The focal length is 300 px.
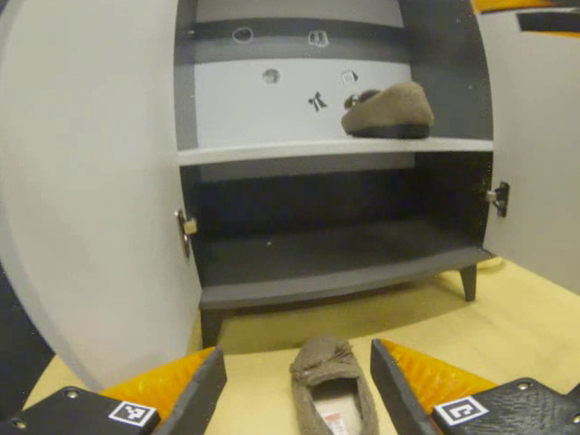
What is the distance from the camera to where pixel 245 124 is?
62.5 cm

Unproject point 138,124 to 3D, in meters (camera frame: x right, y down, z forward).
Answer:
(-0.132, -0.090, 0.216)

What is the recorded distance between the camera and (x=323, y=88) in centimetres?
61.6

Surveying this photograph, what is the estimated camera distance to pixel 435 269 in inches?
14.94

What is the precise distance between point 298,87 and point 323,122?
0.363 feet

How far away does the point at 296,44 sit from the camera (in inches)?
22.49

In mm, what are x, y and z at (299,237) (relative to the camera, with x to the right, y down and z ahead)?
(16, 42, 526)

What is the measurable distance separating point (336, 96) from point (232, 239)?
0.44m

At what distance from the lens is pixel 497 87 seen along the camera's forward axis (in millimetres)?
333

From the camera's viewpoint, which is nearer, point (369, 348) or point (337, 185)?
point (369, 348)

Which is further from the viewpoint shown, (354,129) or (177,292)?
(354,129)

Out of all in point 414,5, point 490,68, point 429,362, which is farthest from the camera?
point 414,5

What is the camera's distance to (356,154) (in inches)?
25.23

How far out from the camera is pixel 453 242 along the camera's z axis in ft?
1.47

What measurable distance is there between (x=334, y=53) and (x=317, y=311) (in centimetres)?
64.0

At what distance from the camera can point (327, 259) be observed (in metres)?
0.43

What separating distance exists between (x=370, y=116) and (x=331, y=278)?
270 mm
